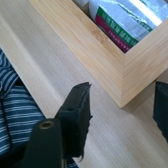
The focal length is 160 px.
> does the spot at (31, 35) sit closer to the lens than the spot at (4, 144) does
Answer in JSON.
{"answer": false}
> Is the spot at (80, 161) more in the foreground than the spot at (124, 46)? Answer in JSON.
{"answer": false}
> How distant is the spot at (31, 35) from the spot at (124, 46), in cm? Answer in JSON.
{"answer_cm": 16.2}
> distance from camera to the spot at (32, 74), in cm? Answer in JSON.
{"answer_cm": 22.3}
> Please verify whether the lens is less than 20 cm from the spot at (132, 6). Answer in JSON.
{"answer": true}
